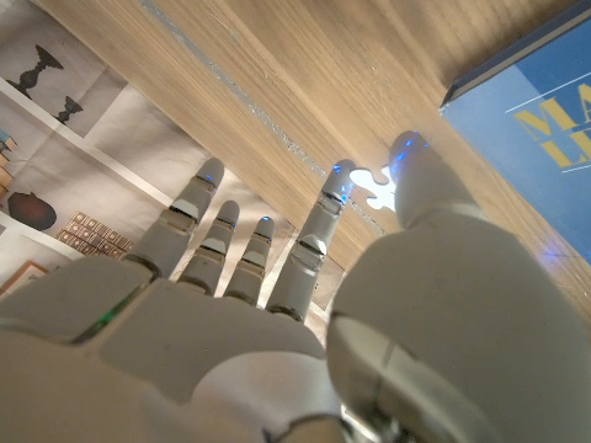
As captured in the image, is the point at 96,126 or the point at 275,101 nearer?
the point at 275,101

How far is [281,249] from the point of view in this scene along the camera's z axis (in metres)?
0.63

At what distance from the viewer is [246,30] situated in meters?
0.24

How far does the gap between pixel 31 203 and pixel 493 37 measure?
2.043 feet

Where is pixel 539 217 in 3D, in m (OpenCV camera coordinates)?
(0.198, -0.003, 0.244)

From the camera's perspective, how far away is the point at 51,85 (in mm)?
446

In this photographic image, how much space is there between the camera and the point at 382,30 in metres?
0.18

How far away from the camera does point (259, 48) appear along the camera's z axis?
0.823ft

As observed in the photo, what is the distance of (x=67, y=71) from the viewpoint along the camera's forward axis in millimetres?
457

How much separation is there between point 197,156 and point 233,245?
0.611 feet

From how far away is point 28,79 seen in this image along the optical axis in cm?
43.3

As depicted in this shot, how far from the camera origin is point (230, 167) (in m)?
0.55

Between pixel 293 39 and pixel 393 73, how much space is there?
0.08 meters

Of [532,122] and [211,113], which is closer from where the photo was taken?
[532,122]

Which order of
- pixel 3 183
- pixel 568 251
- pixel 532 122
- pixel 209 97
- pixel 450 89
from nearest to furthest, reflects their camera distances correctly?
1. pixel 532 122
2. pixel 450 89
3. pixel 568 251
4. pixel 209 97
5. pixel 3 183

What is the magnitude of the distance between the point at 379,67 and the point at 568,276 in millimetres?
263

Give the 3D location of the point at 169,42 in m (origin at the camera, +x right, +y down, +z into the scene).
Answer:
(-0.148, -0.192, 0.315)

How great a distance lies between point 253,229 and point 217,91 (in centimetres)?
30.8

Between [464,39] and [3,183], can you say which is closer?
[464,39]

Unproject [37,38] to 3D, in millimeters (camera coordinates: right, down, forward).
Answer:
(-437, -286, 439)

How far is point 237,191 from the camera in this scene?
59.5cm

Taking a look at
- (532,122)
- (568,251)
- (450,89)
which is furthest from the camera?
(568,251)

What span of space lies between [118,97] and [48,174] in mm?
176
